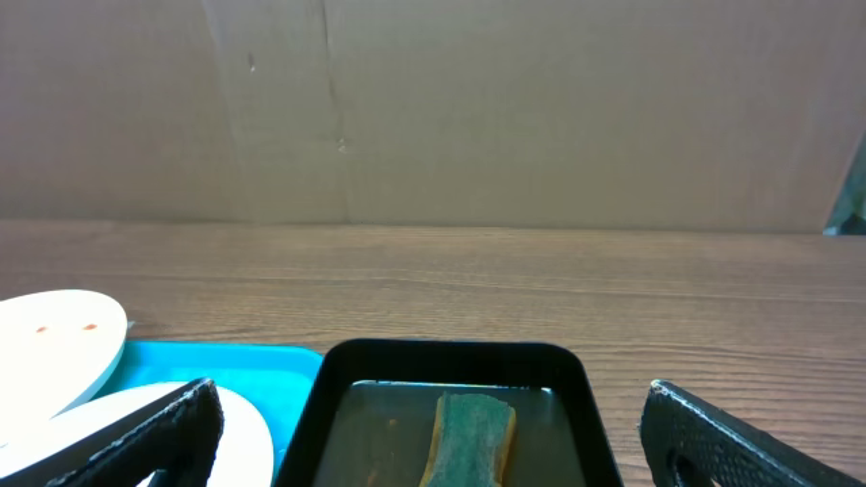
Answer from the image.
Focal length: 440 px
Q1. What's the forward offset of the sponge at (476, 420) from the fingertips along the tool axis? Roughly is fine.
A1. about 5 inches

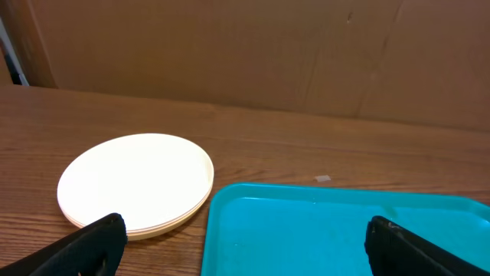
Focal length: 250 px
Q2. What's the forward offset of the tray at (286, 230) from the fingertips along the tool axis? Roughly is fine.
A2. about 6 inches

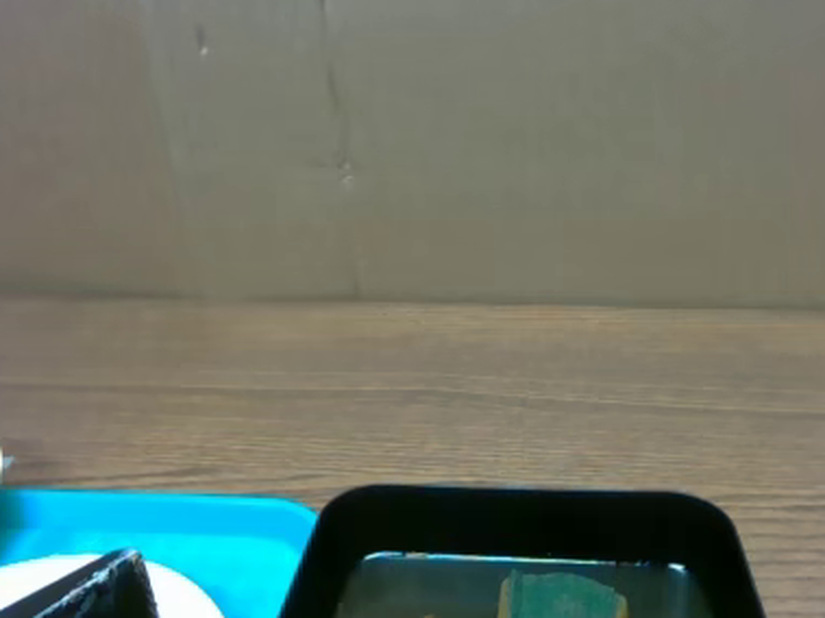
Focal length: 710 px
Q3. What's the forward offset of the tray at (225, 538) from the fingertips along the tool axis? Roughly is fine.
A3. about 9 inches

